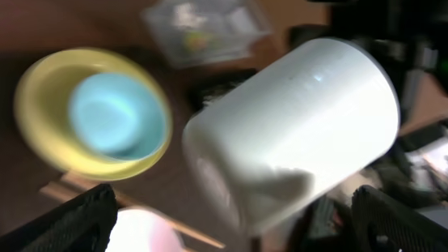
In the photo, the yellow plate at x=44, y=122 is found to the left of the gripper.
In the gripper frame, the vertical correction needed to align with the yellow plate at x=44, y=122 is 7.2 cm down.
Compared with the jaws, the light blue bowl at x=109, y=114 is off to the left.
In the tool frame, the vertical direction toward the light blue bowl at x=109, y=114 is down.
